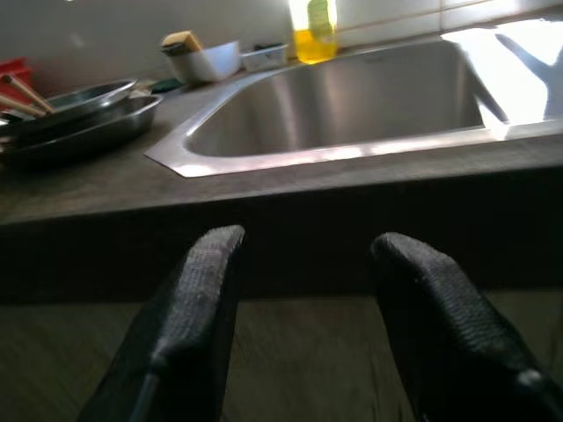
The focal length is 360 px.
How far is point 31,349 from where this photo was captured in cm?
35.0

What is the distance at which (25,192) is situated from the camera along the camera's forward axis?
0.291 metres

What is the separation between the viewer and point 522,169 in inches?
6.39

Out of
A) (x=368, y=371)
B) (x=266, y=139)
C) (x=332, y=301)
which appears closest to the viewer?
(x=332, y=301)

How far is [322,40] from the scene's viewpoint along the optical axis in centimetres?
60.0

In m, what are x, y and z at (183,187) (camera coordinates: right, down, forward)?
(-0.063, -0.015, 0.227)

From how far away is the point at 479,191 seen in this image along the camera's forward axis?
0.560 ft

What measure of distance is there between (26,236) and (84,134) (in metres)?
0.119

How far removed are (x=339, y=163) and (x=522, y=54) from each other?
1.497ft

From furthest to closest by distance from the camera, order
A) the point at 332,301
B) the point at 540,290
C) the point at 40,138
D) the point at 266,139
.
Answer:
the point at 266,139, the point at 40,138, the point at 332,301, the point at 540,290

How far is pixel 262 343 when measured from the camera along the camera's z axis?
0.924 ft

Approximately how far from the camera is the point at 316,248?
20.8 centimetres

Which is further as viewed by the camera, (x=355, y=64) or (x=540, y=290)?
(x=355, y=64)

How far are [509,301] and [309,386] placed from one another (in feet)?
0.566

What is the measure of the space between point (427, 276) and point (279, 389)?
11.10 inches

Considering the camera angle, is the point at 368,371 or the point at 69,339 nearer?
the point at 368,371

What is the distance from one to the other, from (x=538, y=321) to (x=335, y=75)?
50.1 cm

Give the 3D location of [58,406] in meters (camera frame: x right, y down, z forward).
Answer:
(-0.257, 0.223, 0.411)

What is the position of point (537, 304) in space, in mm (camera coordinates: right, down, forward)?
(150, 55, 212)

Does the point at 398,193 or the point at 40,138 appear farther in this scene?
the point at 40,138

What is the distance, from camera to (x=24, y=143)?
1.046ft

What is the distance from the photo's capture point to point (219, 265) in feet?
0.241

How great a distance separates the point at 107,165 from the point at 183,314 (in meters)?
0.286
